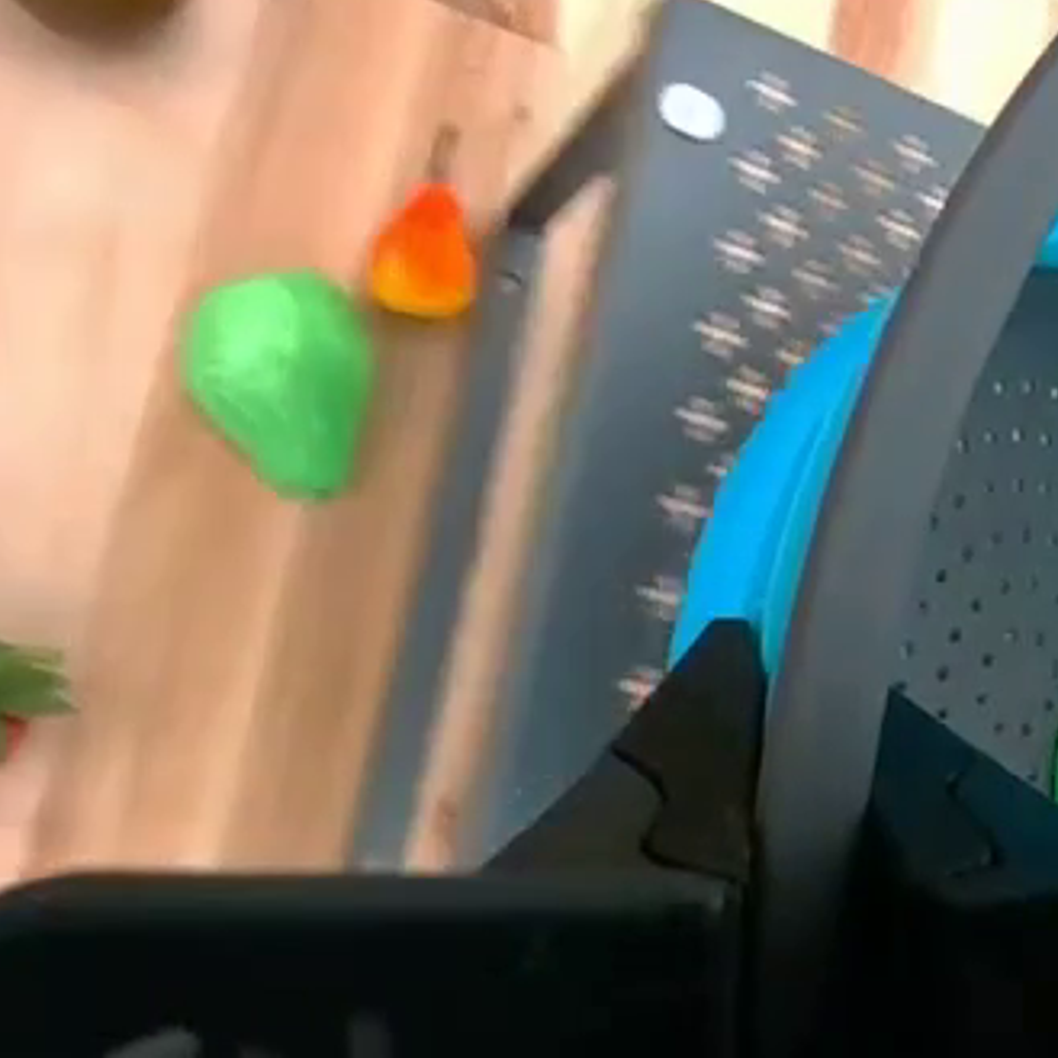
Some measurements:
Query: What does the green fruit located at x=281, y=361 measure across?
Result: 46 mm
